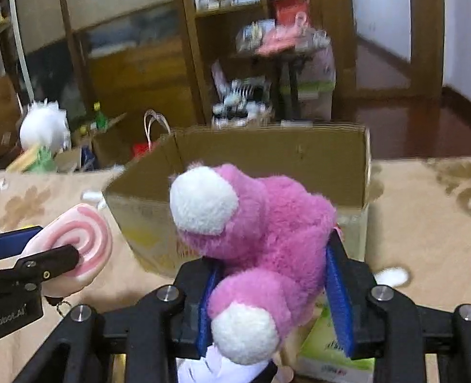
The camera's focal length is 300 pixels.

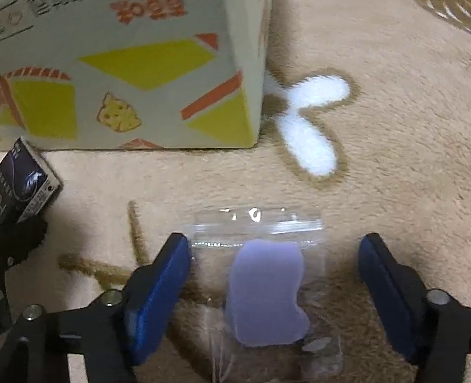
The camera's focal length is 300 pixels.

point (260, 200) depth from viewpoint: 13cm
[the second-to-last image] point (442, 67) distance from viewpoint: 154cm
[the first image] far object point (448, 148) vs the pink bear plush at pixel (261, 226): Point (448, 148)
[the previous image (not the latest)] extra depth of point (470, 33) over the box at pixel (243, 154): 81cm
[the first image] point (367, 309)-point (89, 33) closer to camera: Point (367, 309)
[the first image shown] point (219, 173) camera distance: 9cm
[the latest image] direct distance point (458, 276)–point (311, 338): 7cm
